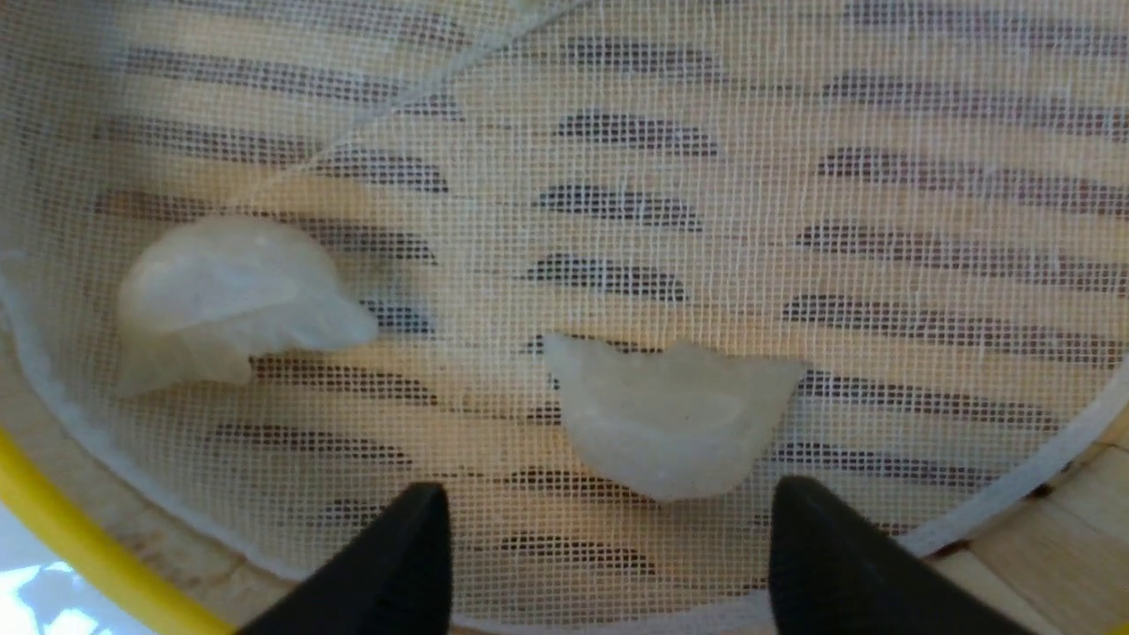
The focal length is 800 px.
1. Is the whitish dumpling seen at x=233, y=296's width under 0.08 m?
Yep
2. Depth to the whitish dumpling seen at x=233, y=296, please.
I'd say 139 mm.
